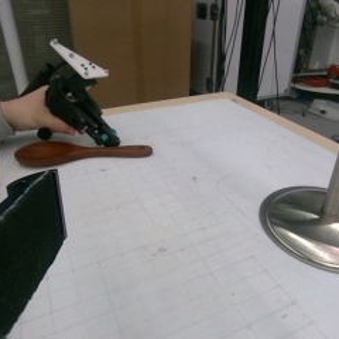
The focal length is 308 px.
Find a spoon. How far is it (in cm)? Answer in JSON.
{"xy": [78, 150], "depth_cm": 49.7}
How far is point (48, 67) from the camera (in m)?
0.507
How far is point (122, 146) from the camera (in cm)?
53.6
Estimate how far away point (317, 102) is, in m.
2.868
